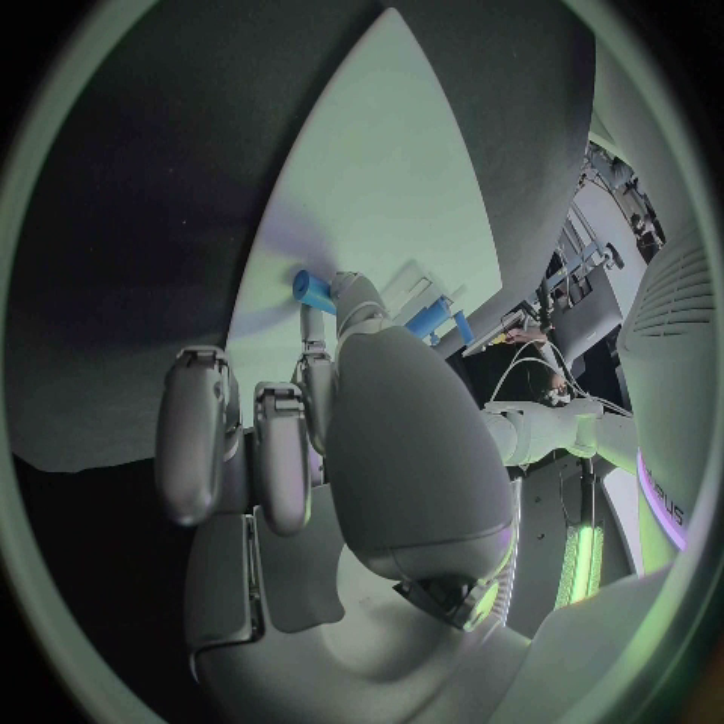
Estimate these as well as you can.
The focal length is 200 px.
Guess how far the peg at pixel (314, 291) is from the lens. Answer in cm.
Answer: About 10.8 cm
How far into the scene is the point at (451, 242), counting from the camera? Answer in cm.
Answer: About 13.9 cm
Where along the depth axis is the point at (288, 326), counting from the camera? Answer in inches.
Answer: About 5.6 in
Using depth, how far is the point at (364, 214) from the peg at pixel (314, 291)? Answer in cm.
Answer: About 4.2 cm
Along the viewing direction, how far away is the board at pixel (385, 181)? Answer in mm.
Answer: About 81 mm
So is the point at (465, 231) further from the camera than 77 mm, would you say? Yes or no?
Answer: Yes
